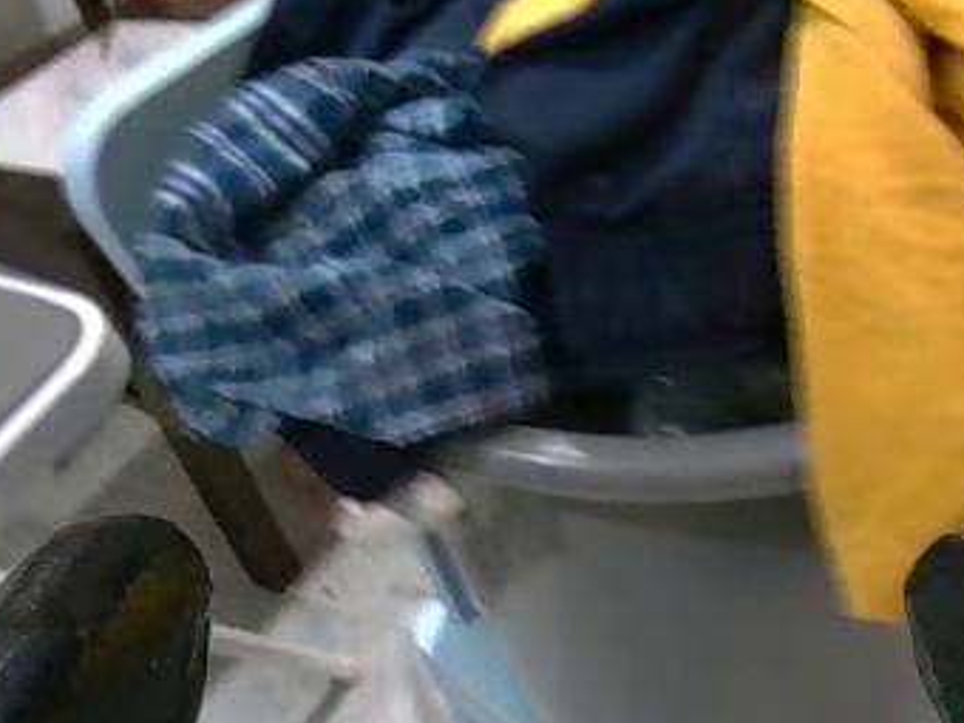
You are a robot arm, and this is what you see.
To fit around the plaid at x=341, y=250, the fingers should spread 4.8 inches.
